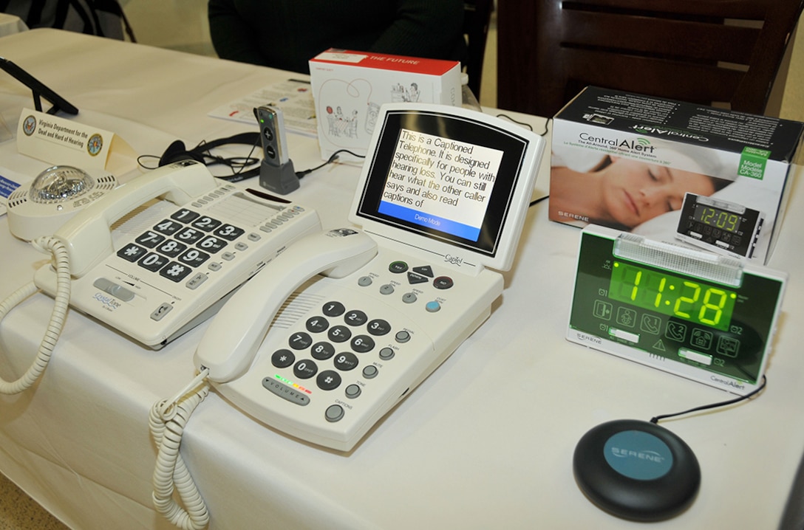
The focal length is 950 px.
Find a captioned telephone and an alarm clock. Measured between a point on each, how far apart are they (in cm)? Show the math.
Captioned telephone: pixel (381, 279), depth: about 81.7 cm
Alarm clock: pixel (675, 308), depth: about 75.2 cm
Difference across the image: about 23.4 cm
Depth difference = 81.7 - 75.2 = 6.5 cm
Distance = sqrt(difference across the image^2 + depth difference^2) = sqrt(23.4^2 + 6.5^2) = 24.3 cm
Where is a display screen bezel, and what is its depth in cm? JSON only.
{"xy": [499, 198], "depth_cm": 81.8}
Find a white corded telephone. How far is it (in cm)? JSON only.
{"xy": [171, 249], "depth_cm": 86.4}
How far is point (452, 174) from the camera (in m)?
0.846
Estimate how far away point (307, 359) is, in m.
0.745
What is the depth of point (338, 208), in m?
1.035
